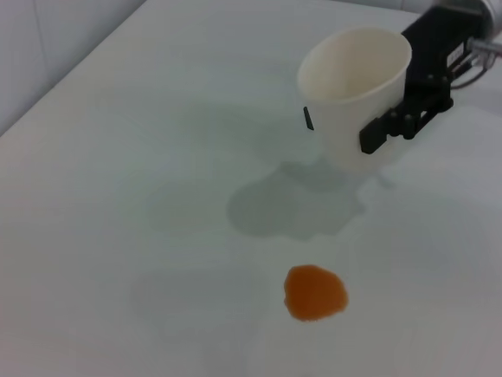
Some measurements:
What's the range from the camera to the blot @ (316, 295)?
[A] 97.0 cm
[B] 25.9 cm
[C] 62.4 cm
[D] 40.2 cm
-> D
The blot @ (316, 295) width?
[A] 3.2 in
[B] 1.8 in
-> B
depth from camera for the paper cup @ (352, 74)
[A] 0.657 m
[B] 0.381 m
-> B
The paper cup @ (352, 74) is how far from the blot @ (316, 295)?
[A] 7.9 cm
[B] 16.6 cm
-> B
